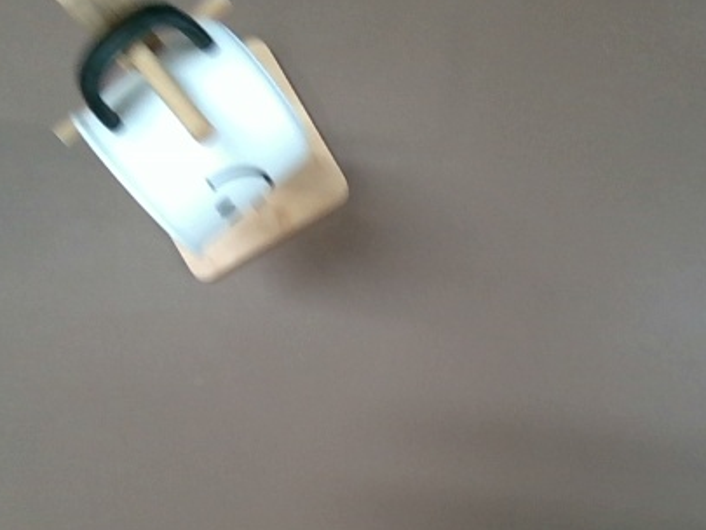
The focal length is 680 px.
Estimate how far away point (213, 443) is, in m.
0.627
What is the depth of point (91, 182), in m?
0.619
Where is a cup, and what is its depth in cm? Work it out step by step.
Pixel: (190, 182)
Opposite edges: (110, 30), (259, 201)
Apparent size = sqrt((259 - 110)^2 + (201 - 30)^2) = 227 px
Actual size: about 10.5 cm
Distance = focal length * actual size / apparent size = 680 * 10.5 / 227 = 31.5 cm
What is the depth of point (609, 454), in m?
0.616
